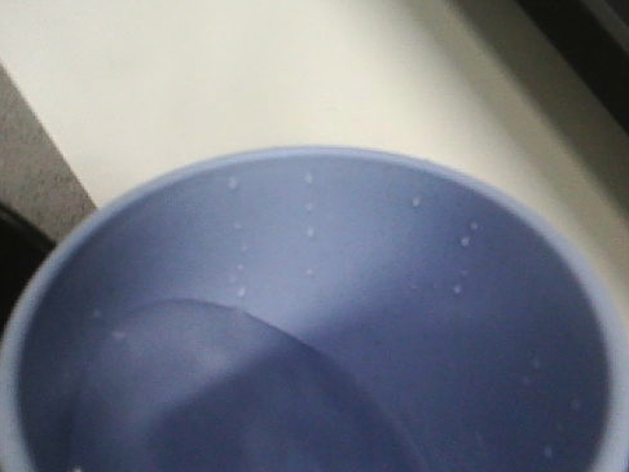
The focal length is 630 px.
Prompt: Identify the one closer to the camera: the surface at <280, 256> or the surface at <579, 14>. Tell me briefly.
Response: The surface at <280, 256>.

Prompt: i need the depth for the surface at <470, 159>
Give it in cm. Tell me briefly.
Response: Close to 37 centimeters.

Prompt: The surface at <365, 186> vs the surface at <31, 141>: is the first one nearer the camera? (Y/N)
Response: Y

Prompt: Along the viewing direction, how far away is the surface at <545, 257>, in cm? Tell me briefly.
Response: The camera is 10 centimeters from the surface at <545, 257>.

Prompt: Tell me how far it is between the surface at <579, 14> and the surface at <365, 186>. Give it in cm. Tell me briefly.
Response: roughly 20 centimeters

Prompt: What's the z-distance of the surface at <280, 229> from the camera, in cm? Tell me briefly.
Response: The depth is 13 centimeters.

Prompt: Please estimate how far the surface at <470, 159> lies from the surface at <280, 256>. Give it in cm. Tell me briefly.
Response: It comes to 26 centimeters.

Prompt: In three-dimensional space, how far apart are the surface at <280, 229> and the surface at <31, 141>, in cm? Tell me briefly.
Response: About 39 centimeters, straight-line.

